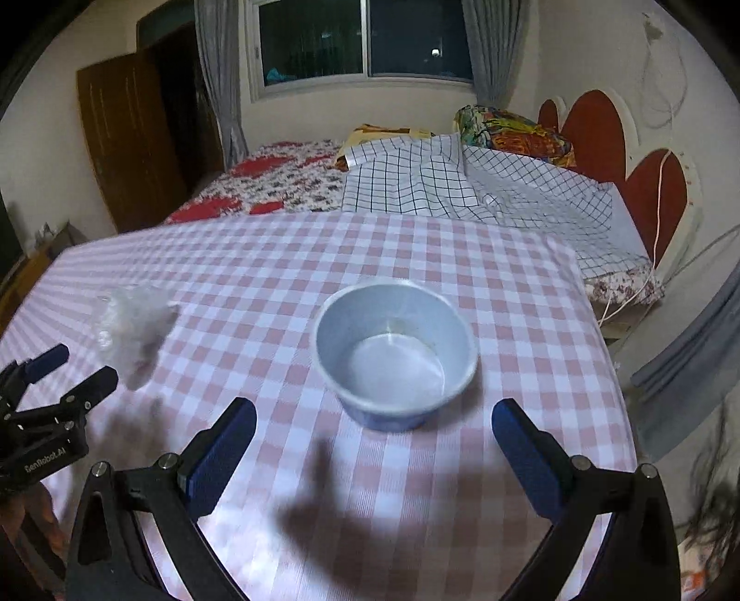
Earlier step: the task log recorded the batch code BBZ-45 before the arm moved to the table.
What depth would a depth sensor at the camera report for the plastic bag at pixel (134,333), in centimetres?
Roughly 17.5 cm
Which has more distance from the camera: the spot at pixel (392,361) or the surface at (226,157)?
The surface at (226,157)
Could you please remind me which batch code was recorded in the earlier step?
BBZ-45
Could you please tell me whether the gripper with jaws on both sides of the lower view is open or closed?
It is open.
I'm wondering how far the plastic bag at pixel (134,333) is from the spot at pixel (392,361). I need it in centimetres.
Roughly 21.3 cm
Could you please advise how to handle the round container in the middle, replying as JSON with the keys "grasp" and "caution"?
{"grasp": "Hold it gently by the rim or by opposite sides", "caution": "Keep it level and avoid squeezing too hard"}
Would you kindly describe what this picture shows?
A light blue bowl and a crumpled piece of clear plastic sit on a checked tablecloth in front of a gripper, with a bed, a window and grey curtains in the background.
